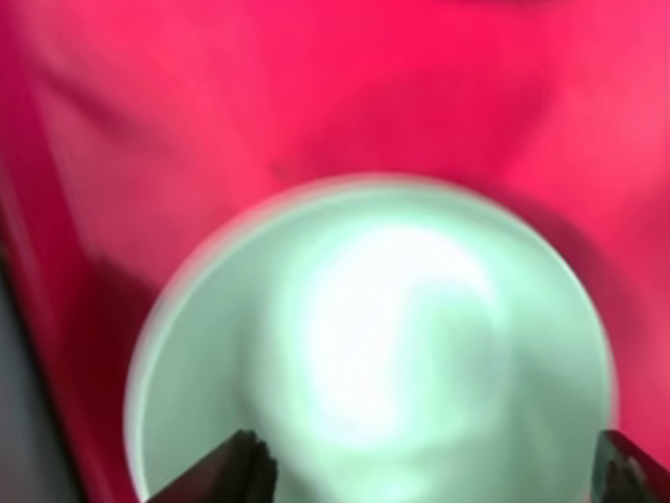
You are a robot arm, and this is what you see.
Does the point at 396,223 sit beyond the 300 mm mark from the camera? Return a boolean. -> false
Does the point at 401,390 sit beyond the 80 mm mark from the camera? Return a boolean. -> true
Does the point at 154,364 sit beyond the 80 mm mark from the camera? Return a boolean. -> true
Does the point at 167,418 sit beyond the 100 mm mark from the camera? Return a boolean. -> true
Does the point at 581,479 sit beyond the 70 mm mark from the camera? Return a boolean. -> true
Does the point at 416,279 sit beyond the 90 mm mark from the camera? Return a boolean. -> true
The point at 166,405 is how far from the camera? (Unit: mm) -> 170
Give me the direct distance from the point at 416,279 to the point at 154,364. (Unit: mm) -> 78
